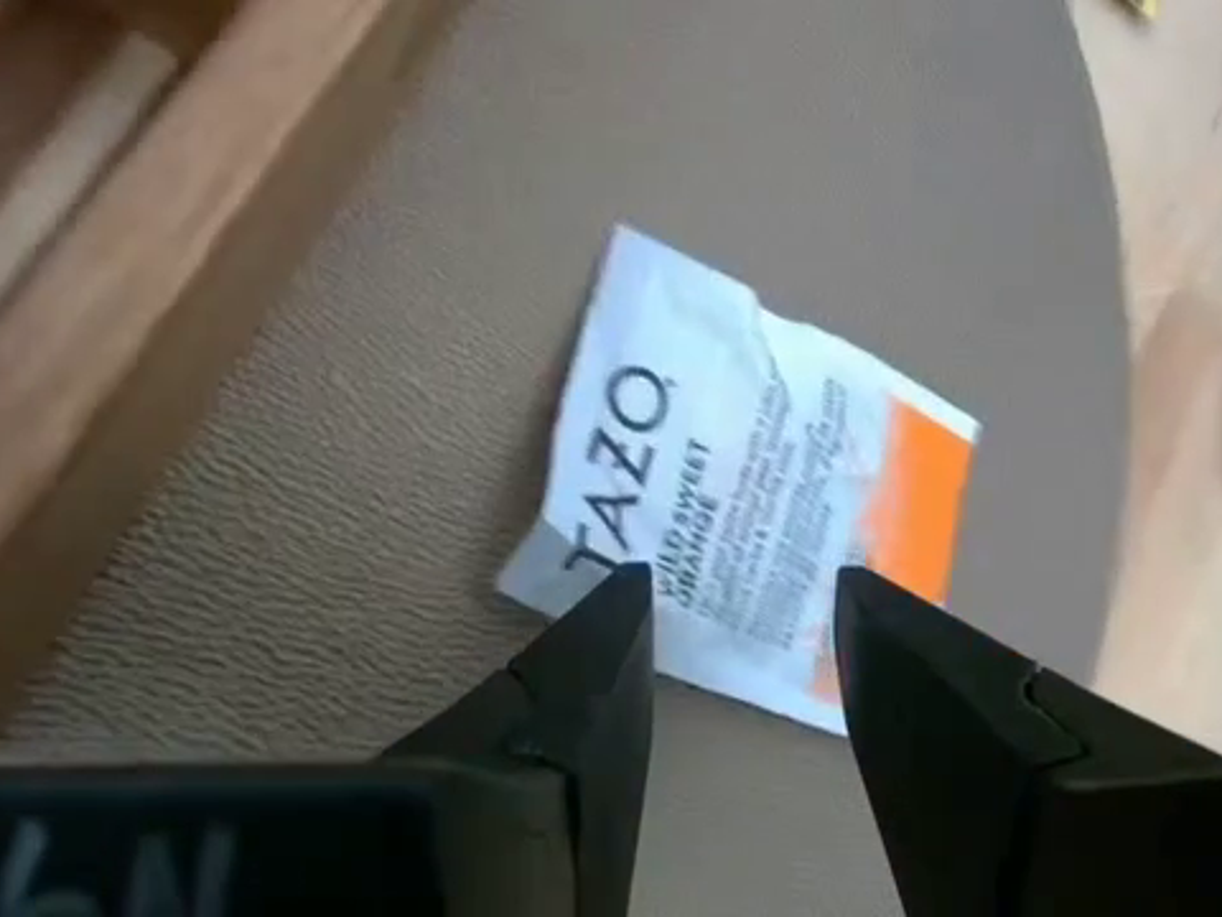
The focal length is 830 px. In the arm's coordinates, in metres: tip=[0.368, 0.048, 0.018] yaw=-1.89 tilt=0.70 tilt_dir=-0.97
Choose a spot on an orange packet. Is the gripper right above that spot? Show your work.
Orange packet: at (749, 520)
Where the gripper would land: (687, 612)
Error right in the picture: about 0.011 m
Error up in the picture: about 0.014 m
Picture right, in the arm's axes = (cos(yaw), sin(yaw)) = (cos(-1.89), sin(-1.89)) = (-0.314, -0.949)
Picture up, in the arm's axes = (-sin(yaw), cos(yaw)) = (0.949, -0.314)
Move = error right * picture right + error up * picture up = 0.011 * (-0.314, -0.949) + 0.014 * (0.949, -0.314) = (0.010, -0.015) m
Goal = tip + move = (0.368, 0.048) + (0.010, -0.015) = (0.378, 0.033) m
Distance to move = sqrt(0.010^2 + (-0.015)^2) = 0.018 m
Lined up (within 0.02 m)? 0.018 < 0.02, so yes
